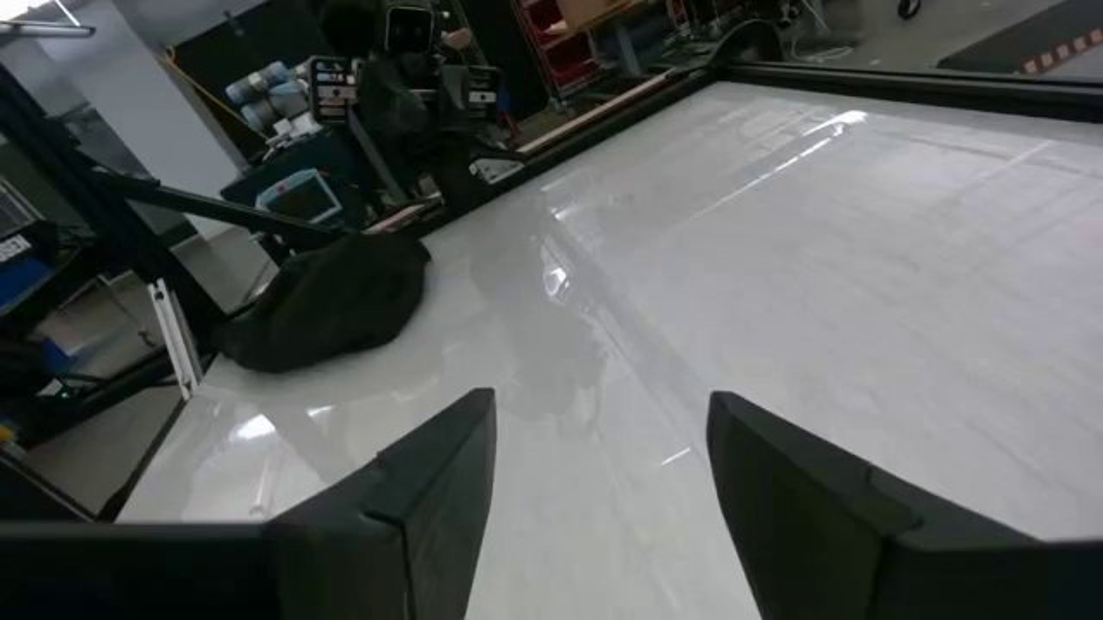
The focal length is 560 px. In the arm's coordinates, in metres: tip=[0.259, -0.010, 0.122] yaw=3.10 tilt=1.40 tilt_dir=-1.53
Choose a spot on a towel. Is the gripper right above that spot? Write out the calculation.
Towel: at (328, 303)
Going straight down, the gripper lands: below the picture
Error right in the picture ≈ -0.264 m
Error up in the picture ≈ 0.338 m
Picture right, in the arm's axes = (cos(yaw), sin(yaw)) = (cos(3.10), sin(3.10)) = (-0.999, 0.042)
Picture up, in the arm's axes = (-sin(yaw), cos(yaw)) = (-0.042, -0.999)
Move = error right × picture right + error up × picture up = -0.264 × (-0.999, 0.042) + 0.338 × (-0.042, -0.999) = (0.250, -0.349) m
Target = tip + move = (0.259, -0.010) + (0.250, -0.349) = (0.509, -0.359) m
Length of the move = √(0.250² + (-0.349)²) = 0.429 m
Lined up (within 0.02 m)? 0.429 ≥ 0.02, so no
